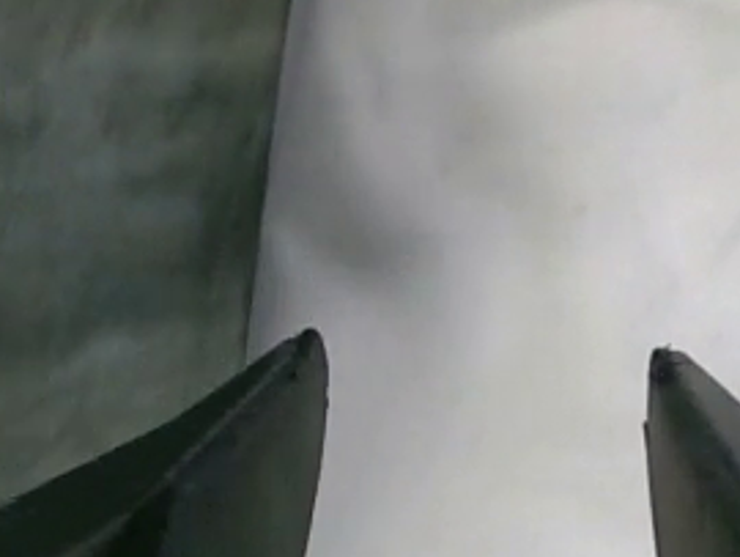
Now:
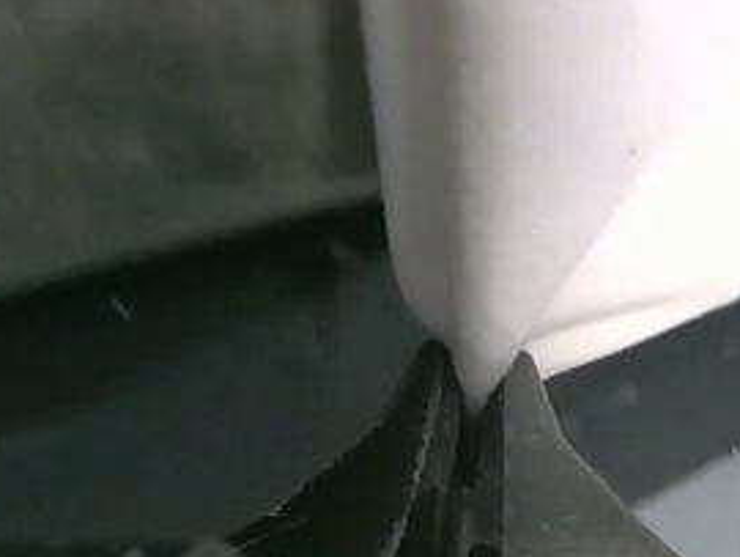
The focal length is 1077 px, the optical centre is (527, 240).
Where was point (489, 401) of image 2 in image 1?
on the gripper
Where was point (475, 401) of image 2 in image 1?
on the gripper
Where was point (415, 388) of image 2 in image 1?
on the gripper
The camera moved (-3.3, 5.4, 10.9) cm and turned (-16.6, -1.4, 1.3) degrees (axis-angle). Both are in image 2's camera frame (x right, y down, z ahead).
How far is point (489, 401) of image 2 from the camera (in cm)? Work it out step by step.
In image 1: it moves with the camera, so can't triangulate
Depth by eye ≈ 11.9 cm
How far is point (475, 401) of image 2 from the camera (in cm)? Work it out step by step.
In image 1: it moves with the camera, so can't triangulate
Depth by eye ≈ 12.0 cm
